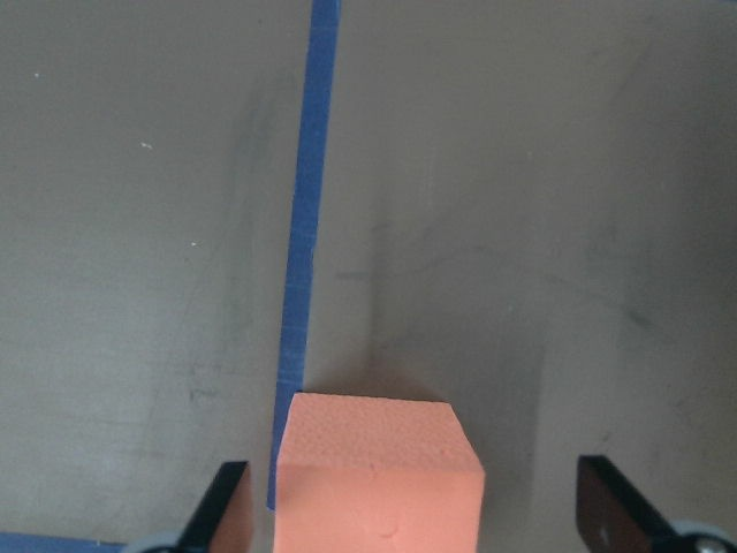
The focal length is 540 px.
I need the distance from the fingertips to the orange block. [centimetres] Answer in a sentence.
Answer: The gap is 1.7cm.
